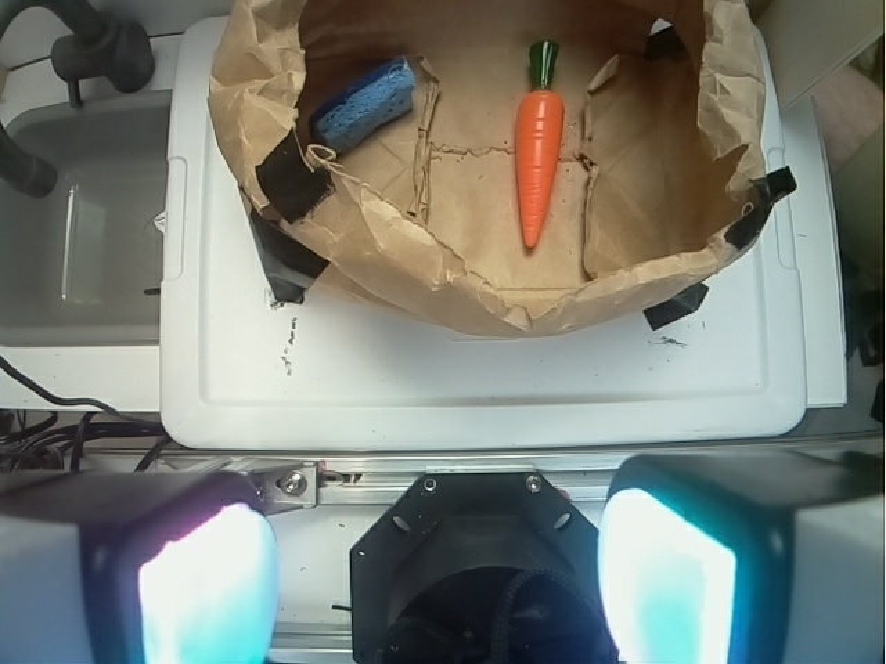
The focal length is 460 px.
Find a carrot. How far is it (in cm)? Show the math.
Pixel: (537, 151)
Edge pixels: (526, 248), (549, 40)
Apparent size = √((549 − 526)² + (248 − 40)²) = 209 px
Real size ≈ 12.9 cm
Depth = focal length × real size / apparent size = 460 × 12.9 / 209 = 28.4 cm
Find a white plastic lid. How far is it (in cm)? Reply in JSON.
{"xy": [471, 388], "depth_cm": 27.9}
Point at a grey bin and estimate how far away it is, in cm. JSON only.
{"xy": [76, 220], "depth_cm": 32.0}
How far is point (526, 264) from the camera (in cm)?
28.5
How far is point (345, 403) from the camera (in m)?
0.280
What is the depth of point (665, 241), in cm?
28.0
